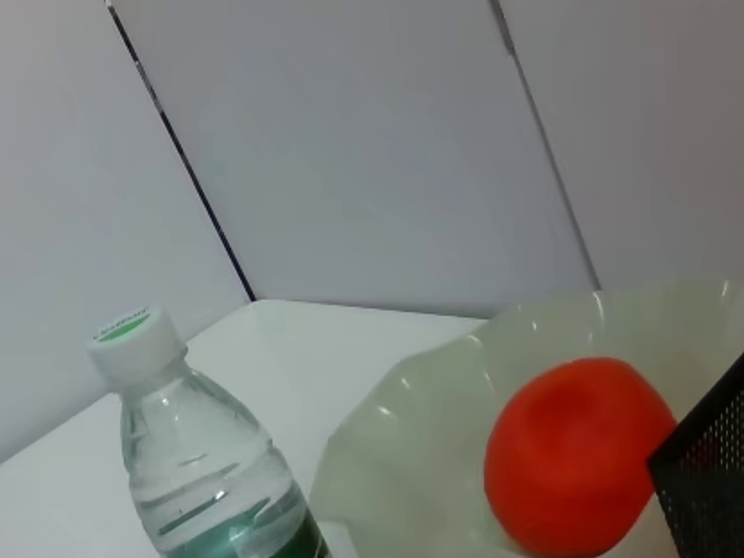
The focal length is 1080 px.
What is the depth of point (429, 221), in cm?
71.6
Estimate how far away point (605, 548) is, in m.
0.433
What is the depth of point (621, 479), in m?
0.424
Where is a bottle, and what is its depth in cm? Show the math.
Position in the image: (217, 497)
Opposite edges: (162, 555), (299, 487)
Span in pixels = √((299 - 162)² + (555 - 487)²) = 153 px
Actual span ≈ 5.8 cm
Distance from the camera = focal length × actual span / span in pixels = 1080 × 5.8 / 153 = 40.9 cm
